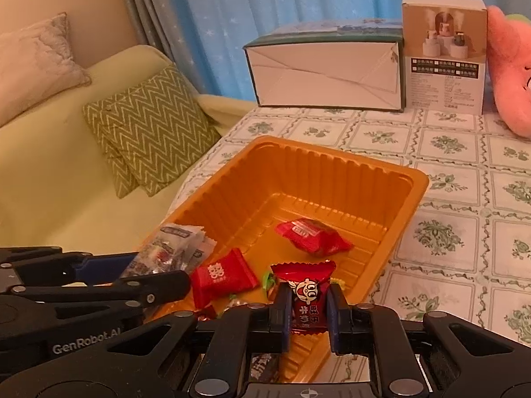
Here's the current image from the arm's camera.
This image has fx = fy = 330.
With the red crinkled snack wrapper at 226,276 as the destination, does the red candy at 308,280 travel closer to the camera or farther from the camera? farther
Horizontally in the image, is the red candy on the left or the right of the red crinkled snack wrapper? right
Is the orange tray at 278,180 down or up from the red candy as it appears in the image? up
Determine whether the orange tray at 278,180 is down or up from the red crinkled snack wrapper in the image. up
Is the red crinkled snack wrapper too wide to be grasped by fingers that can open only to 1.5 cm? yes
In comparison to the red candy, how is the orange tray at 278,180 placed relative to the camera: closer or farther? farther
